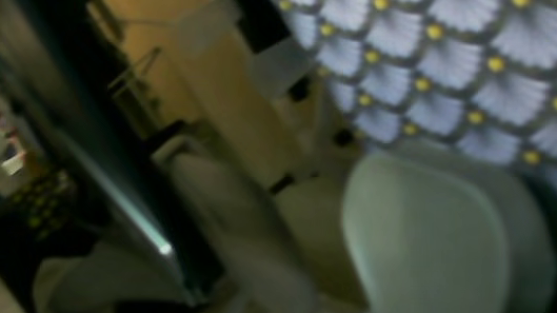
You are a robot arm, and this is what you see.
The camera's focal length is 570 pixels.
Question: Tell me the distance from the viewpoint to the spot at pixel (274,154).
(1) 3.8 metres
(2) 1.9 metres
(3) 1.0 metres
Answer: 2

Question: Tell me how far into the scene the spot at pixel (95,255) sits, measured from the camera.
(1) 0.7 metres
(2) 7.5 metres
(3) 1.6 metres
(4) 3.5 metres
Answer: 3

Question: Need the farther of the spot at pixel (90,139) and the spot at pixel (260,193) from the camera.
(1) the spot at pixel (90,139)
(2) the spot at pixel (260,193)
Answer: 2

Question: How far into the scene is the spot at pixel (62,280), counting from the camera?
(1) 3.5 metres
(2) 1.6 metres
Answer: 2

